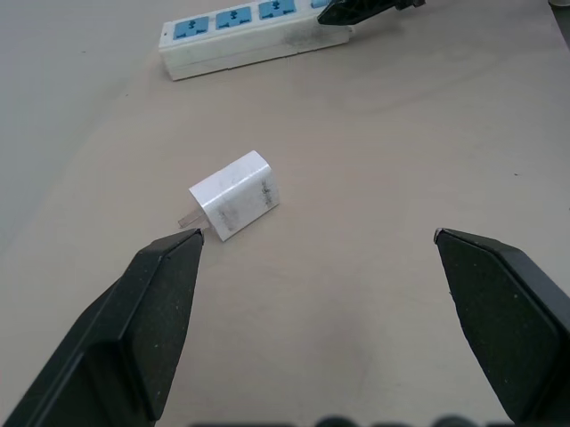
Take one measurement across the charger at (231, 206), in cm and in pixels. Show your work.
Real span ≈ 3.8 cm
Edge pixels: (212, 174), (243, 227)
Span in pixels = √((243 - 212)² + (227 - 174)²) = 61 px
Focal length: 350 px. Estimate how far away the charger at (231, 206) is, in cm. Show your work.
Distance = focal length · real span / span in pixels = 350 · 3.8 / 61 = 21.8 cm
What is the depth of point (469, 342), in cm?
8.3
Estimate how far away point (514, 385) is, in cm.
6.7
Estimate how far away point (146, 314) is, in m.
0.06
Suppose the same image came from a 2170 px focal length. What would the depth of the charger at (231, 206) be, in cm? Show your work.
Distance = focal length · real span / span in pixels = 2170 · 3.8 / 61 = 135.2 cm
